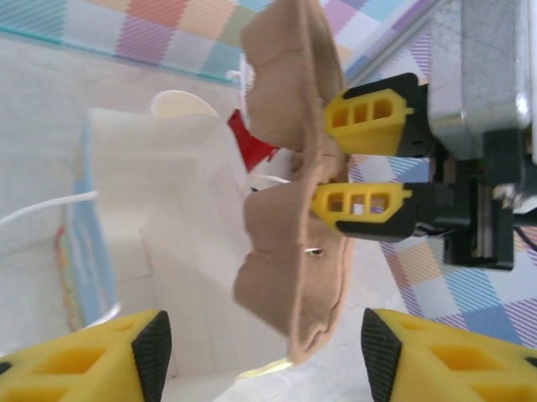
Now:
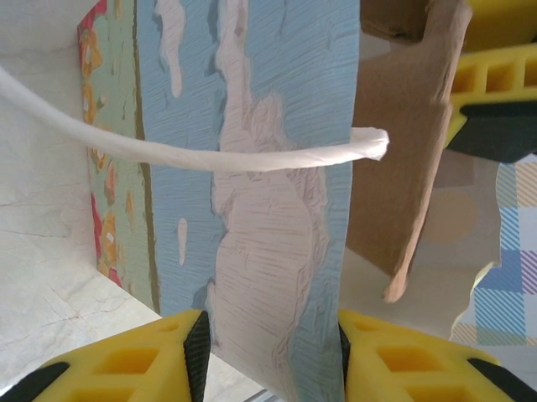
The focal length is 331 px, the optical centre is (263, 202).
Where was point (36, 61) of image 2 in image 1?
[38, 248]
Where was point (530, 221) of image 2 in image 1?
[497, 274]
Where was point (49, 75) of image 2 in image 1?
[46, 255]
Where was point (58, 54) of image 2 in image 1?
[53, 240]
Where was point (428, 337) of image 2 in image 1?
on the gripper
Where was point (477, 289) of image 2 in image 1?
hidden
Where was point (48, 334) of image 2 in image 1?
out of view
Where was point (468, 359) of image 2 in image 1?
on the gripper
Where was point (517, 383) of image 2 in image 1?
on the gripper
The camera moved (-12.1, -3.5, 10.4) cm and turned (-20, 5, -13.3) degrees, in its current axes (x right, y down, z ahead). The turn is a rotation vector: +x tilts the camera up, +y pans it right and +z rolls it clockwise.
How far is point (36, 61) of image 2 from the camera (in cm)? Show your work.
Match in image 1: (38, 248)
Lens distortion: small
Corrected for the turn = (38, 248) rotated by (20, -5, 13.3) degrees = (-9, 68)
Disparity in x = -9 - 36 = -45 px
Pixels from centre = -9 - 263 = -272 px
Depth = (focal length · move right - pixels from centre · move ahead) / disparity = (331 · (-12.1) - (-272) · 10.4) / (-45) = (-4005.1 - (-2828.8)) / (-45) = -1176.3 / (-45) = 26.1 cm
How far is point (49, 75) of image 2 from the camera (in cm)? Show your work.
Match in image 1: (46, 255)
Lens distortion: small
Corrected for the turn = (46, 255) rotated by (20, -5, 13.3) degrees = (1, 78)
Disparity in x = 1 - 49 = -48 px
Pixels from centre = 1 - 263 = -262 px
Depth = (focal length · move right - pixels from centre · move ahead) / disparity = (331 · (-12.1) - (-262) · 10.4) / (-48) = (-4005.1 - (-2724.8)) / (-48) = -1280.3 / (-48) = 26.7 cm
